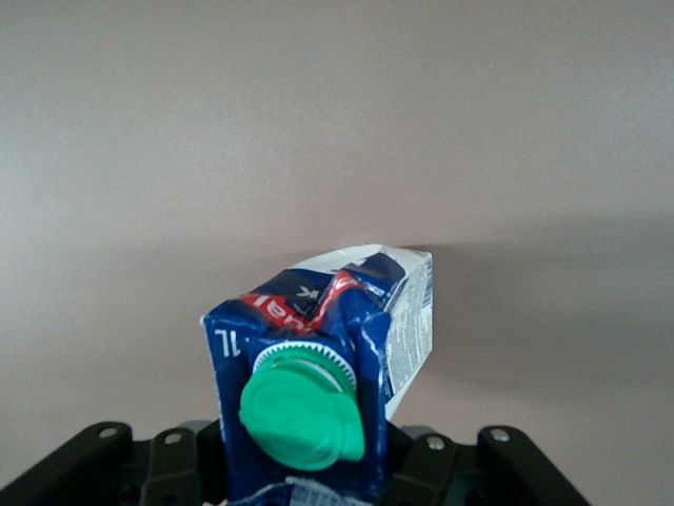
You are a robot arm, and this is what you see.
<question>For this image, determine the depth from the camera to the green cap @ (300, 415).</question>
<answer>110 millimeters</answer>
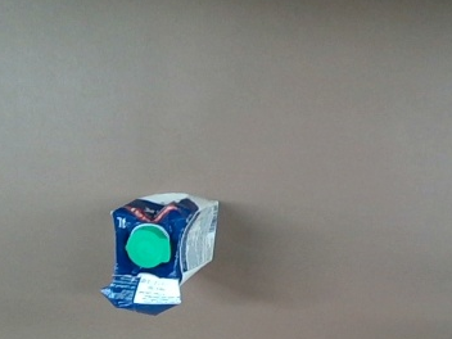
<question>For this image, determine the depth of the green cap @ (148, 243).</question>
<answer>387 millimeters</answer>
